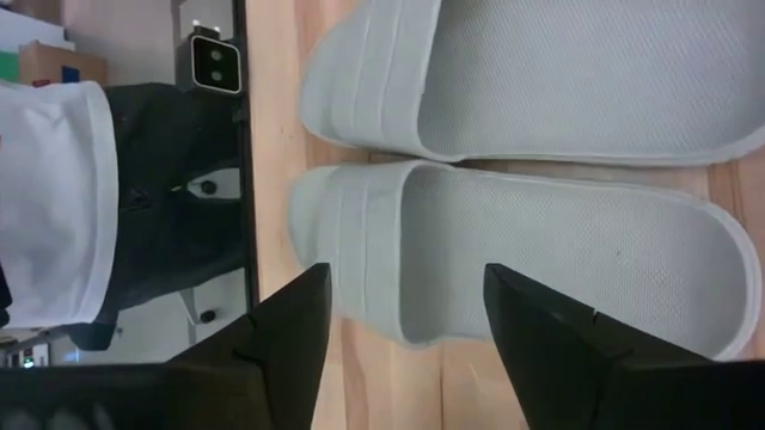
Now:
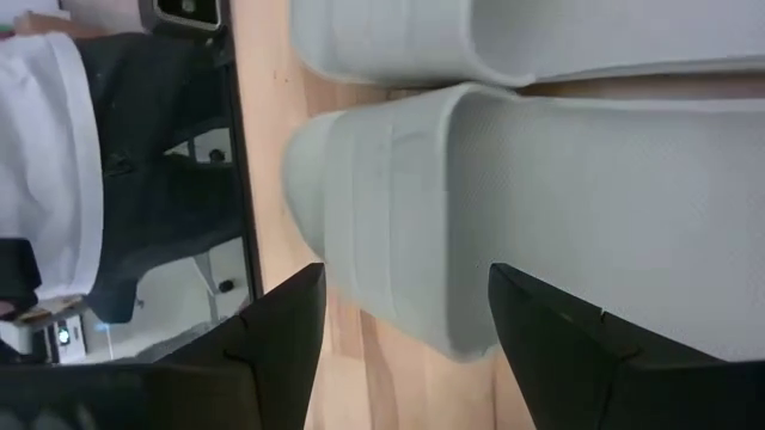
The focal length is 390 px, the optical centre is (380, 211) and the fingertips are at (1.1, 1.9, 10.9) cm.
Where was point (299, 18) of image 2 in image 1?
[305, 96]
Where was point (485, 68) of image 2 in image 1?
[429, 151]
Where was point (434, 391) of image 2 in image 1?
[396, 383]
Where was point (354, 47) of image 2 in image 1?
[344, 124]
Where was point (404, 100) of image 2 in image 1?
[378, 165]
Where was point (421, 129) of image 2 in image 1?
[387, 187]
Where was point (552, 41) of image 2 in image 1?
[474, 134]
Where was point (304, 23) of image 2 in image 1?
[308, 100]
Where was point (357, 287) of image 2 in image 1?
[340, 297]
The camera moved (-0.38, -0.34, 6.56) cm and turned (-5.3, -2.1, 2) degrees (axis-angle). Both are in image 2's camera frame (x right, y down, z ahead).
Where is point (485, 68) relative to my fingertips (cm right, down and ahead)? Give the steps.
Same point in image 1: (429, 151)
Lens distortion: small
Without the rotation = (429, 151) rotated by (5.3, 2.1, -2) degrees = (442, 111)
Shift in x = 442 - 485 = -43 px
Pixels from centre = 442 - 380 = 62 px
Depth = (focal length * move right - pixels from centre * move ahead) / shift = (390 * (-0.38) - 62 * 6.56) / (-43) = (-148.2 - 406.72) / (-43) = -554.92 / (-43) = 12.9 cm
Right of the camera = (x - centre x) * depth / focal length = (485 - 380) * 12.9 / 390 = 3.5 cm
Down from the camera = (y - centre y) * depth / focal length = (68 - 211) * 12.9 / 390 = -4.7 cm
Offset = (right, down, depth) - fingertips = (3.5, -4.7, 12.9) - (1.1, 1.9, 10.9) = (2.4, -6.6, 2.0) cm
Between the fingers? no
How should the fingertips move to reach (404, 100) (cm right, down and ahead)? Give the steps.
Same point in image 1: (378, 165)
Lens distortion: small
Without the rotation = (378, 165) rotated by (5.3, 2.1, -2) degrees = (390, 128)
Shift in y = 128 - 100 = 28 px
Pixels from centre = 128 - 211 = -83 px
Depth = (focal length * move down - pixels from centre * move ahead) / shift = (390 * (-0.34) - (-83) * 6.56) / 28 = (-132.6 - (-544.48)) / 28 = 411.88 / 28 = 14.7 cm
Right of the camera = (x - centre x) * depth / focal length = (404 - 380) * 14.7 / 390 = 0.9 cm
Down from the camera = (y - centre y) * depth / focal length = (100 - 211) * 14.7 / 390 = -4.2 cm
Offset = (right, down, depth) - fingertips = (0.9, -4.2, 14.7) - (1.1, 1.9, 10.9) = (-0.2, -6.1, 3.8) cm
Between the fingers? no
